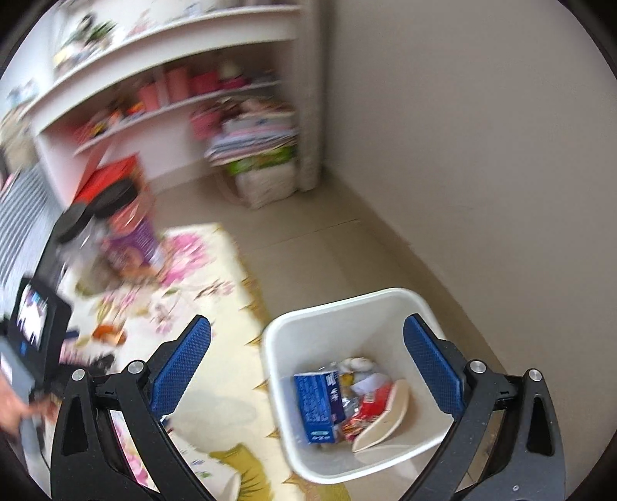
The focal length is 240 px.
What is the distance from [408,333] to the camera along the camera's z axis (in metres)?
0.100

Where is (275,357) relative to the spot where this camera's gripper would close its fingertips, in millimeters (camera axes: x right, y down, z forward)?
(-42, 93, 141)

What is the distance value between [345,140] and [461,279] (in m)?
0.597

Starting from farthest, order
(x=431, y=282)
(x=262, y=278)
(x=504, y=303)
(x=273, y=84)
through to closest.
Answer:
(x=273, y=84)
(x=262, y=278)
(x=431, y=282)
(x=504, y=303)

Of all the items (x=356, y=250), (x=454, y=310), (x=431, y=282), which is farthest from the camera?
(x=356, y=250)

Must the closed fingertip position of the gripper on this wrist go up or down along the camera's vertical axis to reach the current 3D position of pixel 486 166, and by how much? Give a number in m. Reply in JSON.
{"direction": "up", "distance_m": 0.199}

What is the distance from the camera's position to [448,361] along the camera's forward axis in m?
0.068

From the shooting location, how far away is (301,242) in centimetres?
78.3

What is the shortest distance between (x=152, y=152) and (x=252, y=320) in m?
1.102

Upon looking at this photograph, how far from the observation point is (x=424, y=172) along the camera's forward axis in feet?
1.650

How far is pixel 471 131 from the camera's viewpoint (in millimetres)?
337

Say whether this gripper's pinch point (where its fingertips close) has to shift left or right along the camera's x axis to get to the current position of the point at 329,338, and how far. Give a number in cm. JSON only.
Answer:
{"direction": "right", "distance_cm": 3.2}

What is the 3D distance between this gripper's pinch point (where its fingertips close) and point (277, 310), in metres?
0.502

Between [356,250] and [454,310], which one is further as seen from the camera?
[356,250]

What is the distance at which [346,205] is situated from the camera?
90.7 cm

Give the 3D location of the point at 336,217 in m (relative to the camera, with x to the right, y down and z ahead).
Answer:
(0.101, -0.127, 0.866)

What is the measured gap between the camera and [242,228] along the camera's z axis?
83.7cm

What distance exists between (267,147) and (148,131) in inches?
26.09

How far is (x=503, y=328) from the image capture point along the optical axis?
36.9 centimetres

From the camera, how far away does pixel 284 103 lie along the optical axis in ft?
2.697

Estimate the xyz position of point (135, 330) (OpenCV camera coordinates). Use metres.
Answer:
(-0.267, 0.121, 0.278)

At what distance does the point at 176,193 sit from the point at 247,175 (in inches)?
20.44

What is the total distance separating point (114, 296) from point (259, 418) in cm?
33.3

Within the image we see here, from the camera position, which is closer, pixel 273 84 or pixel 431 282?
pixel 431 282

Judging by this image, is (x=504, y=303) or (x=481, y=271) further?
(x=481, y=271)

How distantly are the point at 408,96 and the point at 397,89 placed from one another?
0.045 meters

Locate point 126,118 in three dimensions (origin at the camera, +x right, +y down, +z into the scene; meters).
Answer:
(-0.763, -0.559, 0.649)
